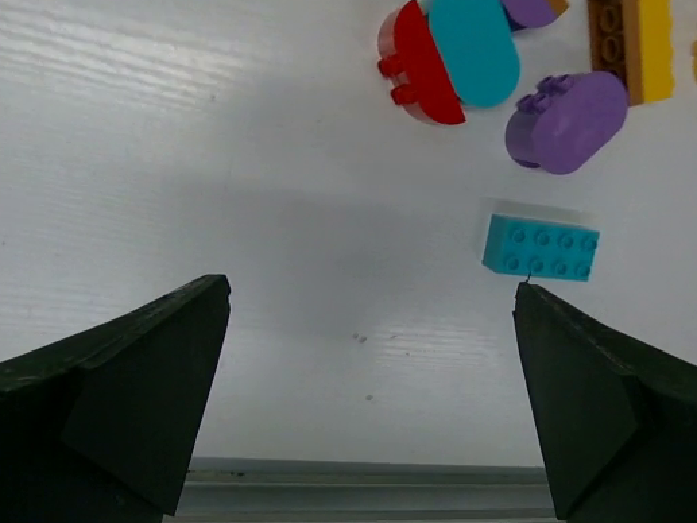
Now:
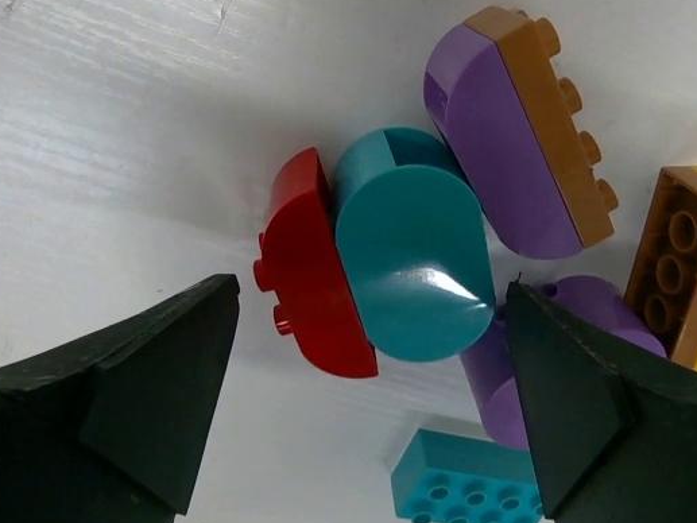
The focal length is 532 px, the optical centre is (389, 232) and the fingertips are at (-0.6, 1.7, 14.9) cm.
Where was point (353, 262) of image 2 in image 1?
[442, 40]
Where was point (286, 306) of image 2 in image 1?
[410, 77]
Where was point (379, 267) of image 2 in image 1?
[456, 42]
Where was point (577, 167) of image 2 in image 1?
out of view
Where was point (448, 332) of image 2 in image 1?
[498, 82]
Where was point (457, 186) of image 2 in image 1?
out of view
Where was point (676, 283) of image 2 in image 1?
[615, 51]
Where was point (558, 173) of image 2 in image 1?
out of view
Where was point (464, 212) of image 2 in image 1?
[493, 3]
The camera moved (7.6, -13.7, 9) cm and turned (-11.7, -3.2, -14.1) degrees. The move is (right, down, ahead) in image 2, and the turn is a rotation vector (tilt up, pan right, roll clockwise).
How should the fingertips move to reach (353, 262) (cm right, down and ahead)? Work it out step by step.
Match in image 1: (442, 40)
Lens distortion: small
With the camera's turn undone = (442, 40) rotated by (11.7, 3.2, 14.1) degrees = (544, -71)
Parallax in y = -71 - 262 = -333 px
Pixels from centre = -71 - 232 = -303 px
Depth = (focal length * move down - pixels from centre * move ahead) / parallax = (532 * (-13.7) - (-303) * 9) / (-333) = (-7288.4 - (-2727)) / (-333) = -4561.4 / (-333) = 13.7 cm
Right of the camera = (x - centre x) * depth / focal length = (353 - 389) * 13.7 / 532 = -0.9 cm
Down from the camera = (y - centre y) * depth / focal length = (262 - 232) * 13.7 / 532 = 0.8 cm
Offset = (right, down, depth) - fingertips = (-0.9, 0.8, 13.7) - (-0.6, 1.7, 14.9) = (-0.3, -0.9, -1.2) cm
Between the fingers? maybe
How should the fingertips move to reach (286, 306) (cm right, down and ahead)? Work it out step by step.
Match in image 1: (410, 77)
Lens distortion: small
With the camera's turn undone = (410, 77) rotated by (11.7, 3.2, 14.1) degrees = (497, -35)
Parallax in y = -35 - 306 = -341 px
Pixels from centre = -35 - 232 = -267 px
Depth = (focal length * move down - pixels from centre * move ahead) / parallax = (532 * (-13.7) - (-267) * 9) / (-341) = (-7288.4 - (-2403)) / (-341) = -4885.4 / (-341) = 14.3 cm
Right of the camera = (x - centre x) * depth / focal length = (286 - 389) * 14.3 / 532 = -2.8 cm
Down from the camera = (y - centre y) * depth / focal length = (306 - 232) * 14.3 / 532 = 2.0 cm
Offset = (right, down, depth) - fingertips = (-2.8, 2.0, 14.3) - (-0.6, 1.7, 14.9) = (-2.2, 0.3, -0.6) cm
Between the fingers? maybe
